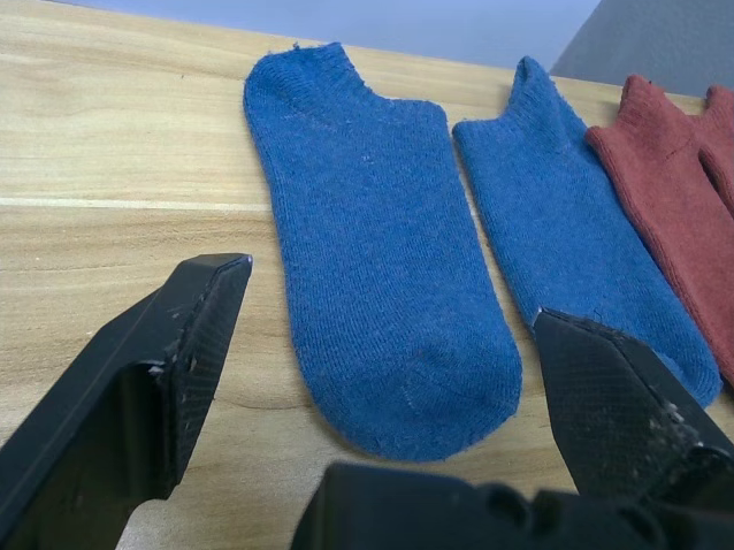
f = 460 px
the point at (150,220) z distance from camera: 6.5 in
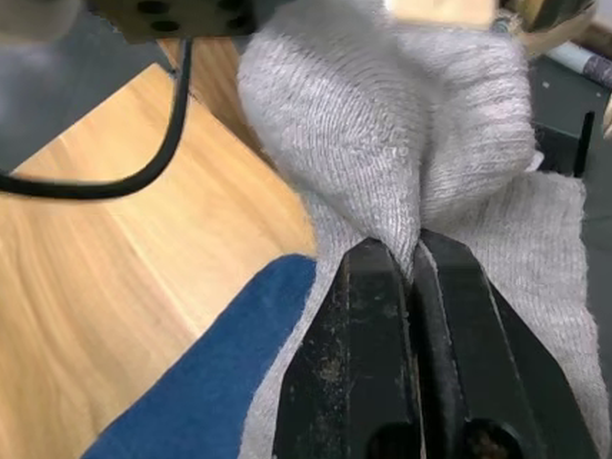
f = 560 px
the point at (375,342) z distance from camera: 2.6 in
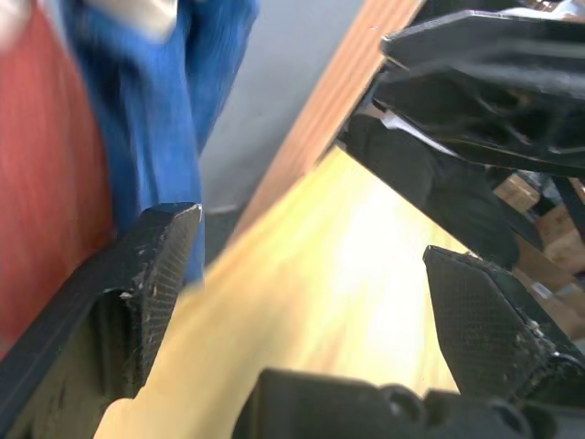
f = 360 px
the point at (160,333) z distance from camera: 3.0 in
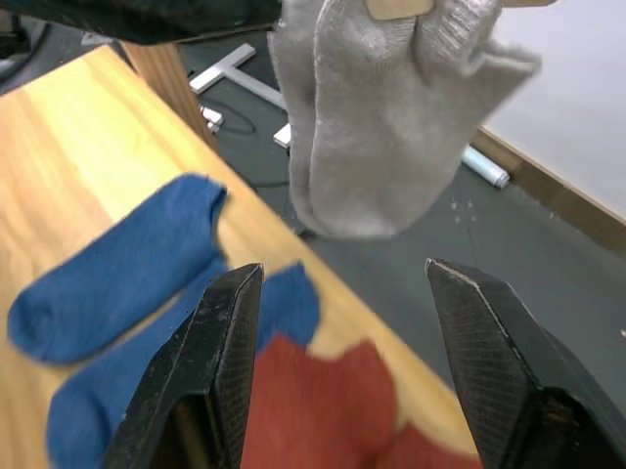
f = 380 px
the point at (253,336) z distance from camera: 3.4 in
